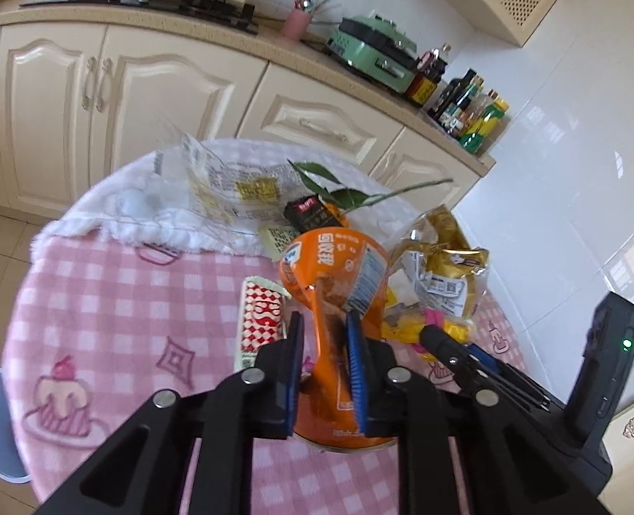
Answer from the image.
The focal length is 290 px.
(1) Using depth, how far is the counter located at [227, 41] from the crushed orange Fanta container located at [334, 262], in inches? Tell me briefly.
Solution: Around 23.7 inches, point to point.
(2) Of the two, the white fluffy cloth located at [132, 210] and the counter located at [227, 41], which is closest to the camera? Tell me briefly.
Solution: The white fluffy cloth.
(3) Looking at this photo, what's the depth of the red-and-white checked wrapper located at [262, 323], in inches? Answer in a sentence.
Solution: The red-and-white checked wrapper located at [262, 323] sits about 7.5 inches away.
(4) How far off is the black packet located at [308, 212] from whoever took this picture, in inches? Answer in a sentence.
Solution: I'd estimate 10.5 inches.
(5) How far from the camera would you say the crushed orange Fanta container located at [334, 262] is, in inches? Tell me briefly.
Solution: Estimated at 5.6 inches.
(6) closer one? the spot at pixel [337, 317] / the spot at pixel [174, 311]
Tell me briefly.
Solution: Going with the spot at pixel [337, 317].
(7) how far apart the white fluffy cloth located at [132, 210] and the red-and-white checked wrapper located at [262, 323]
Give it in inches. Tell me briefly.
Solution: ~5.4 inches
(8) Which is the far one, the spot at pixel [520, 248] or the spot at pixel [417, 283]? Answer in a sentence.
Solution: The spot at pixel [520, 248], it's more distant.
